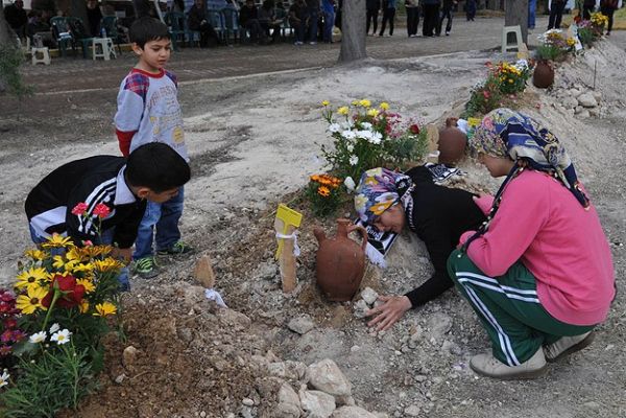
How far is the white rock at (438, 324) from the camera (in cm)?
340.2
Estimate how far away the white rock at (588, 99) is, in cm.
856.2
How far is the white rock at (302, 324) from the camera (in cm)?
336.5
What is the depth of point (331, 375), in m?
2.602
